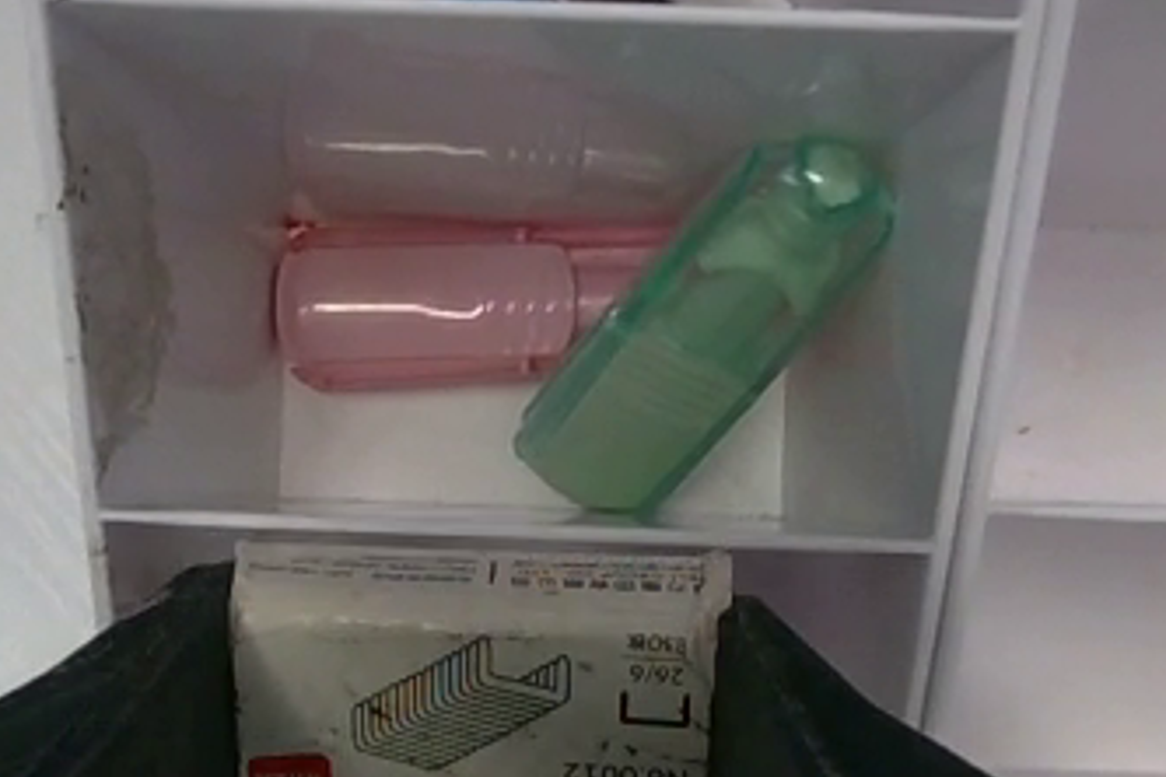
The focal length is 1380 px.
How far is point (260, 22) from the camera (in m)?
0.132
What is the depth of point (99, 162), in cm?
14.4
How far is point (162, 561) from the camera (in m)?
0.156
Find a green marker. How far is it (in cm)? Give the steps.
Pixel: (726, 302)
Endpoints: (649, 264), (775, 375)
Size in the image = sqrt((775 - 649)**2 + (375 - 264)**2) = 168 px
Real size ~ 2.3 cm
Depth = focal length * real size / size in the image = 1380 * 2.3 / 168 = 18.9 cm
